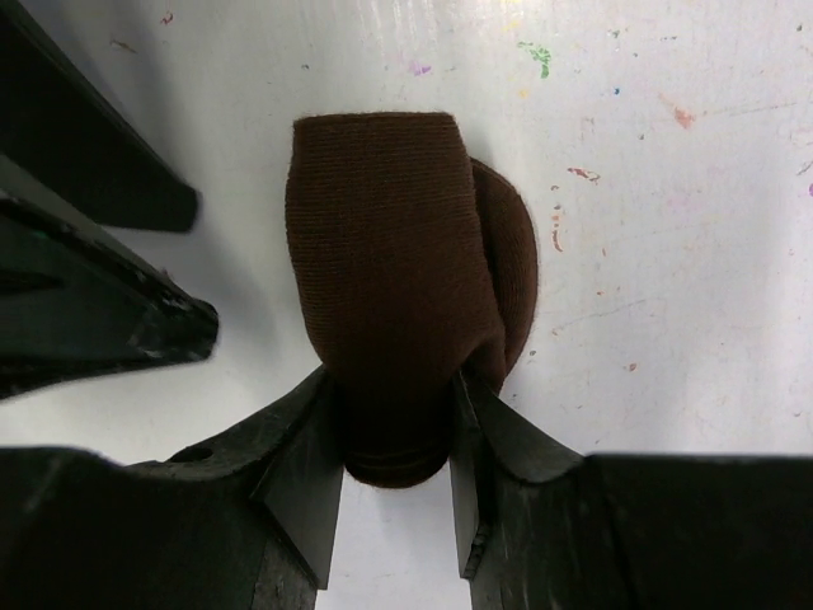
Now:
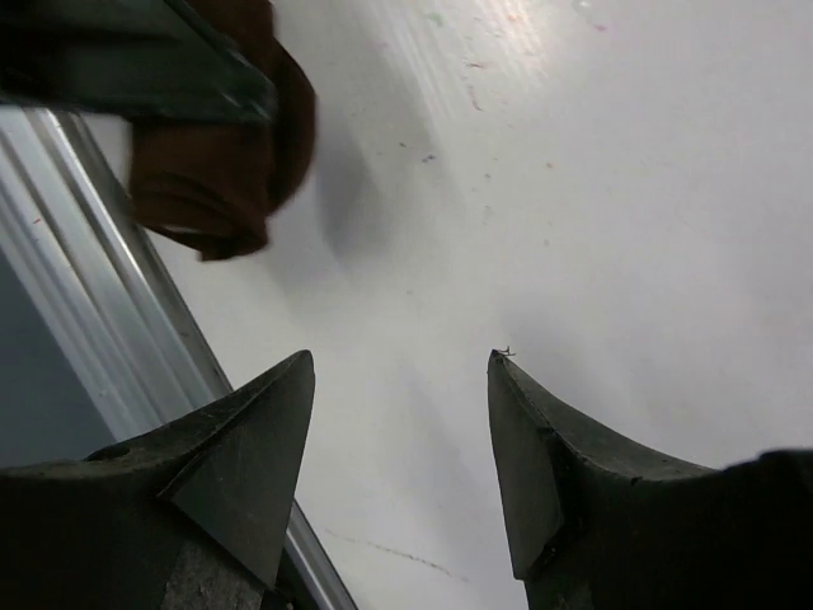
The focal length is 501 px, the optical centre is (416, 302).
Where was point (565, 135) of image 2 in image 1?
[678, 336]
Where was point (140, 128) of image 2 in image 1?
moved
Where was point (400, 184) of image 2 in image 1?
hidden
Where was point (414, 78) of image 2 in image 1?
hidden
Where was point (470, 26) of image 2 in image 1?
[602, 101]
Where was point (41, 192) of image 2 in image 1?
out of view
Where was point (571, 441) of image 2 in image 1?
on the gripper
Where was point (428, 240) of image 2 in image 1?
hidden
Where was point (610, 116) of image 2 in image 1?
[757, 331]
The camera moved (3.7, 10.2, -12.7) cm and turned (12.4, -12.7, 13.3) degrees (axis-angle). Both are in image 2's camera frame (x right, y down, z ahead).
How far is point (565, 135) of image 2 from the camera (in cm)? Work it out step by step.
In image 1: (678, 336)
Lens distortion: small
With the camera's turn undone = (678, 336) rotated by (-12.4, 12.7, -13.3) degrees = (866, 373)
Parallax in x = 866 - 565 = 301 px
Pixels from centre = 866 - 416 = 450 px
Depth = (focal length × move right - pixels from centre × move ahead) / parallax = (501 × 3.7 - 450 × (-12.7)) / 301 = (1853.7 - (-5715)) / 301 = 7568.7 / 301 = 25.1 cm
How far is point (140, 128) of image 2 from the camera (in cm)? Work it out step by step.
In image 1: it moved, so can't triangulate
Depth by eye ≈ 17.3 cm
